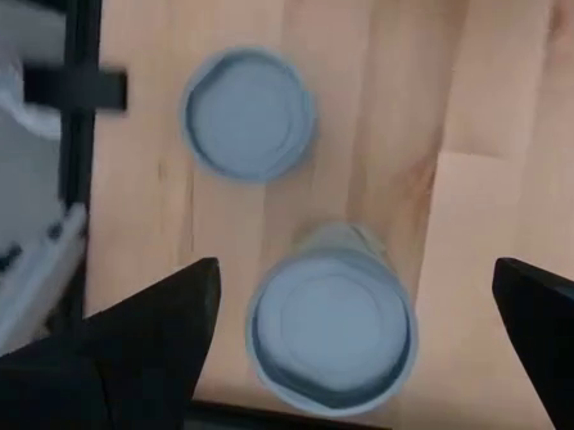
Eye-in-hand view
The width of the can is 2.4in.
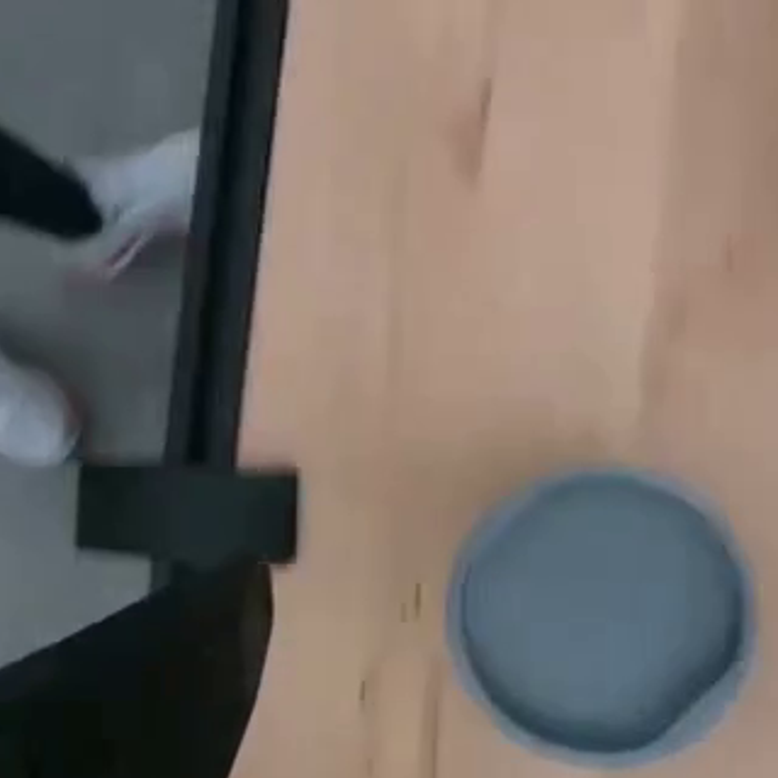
The width of the eighth can is 2.5in.
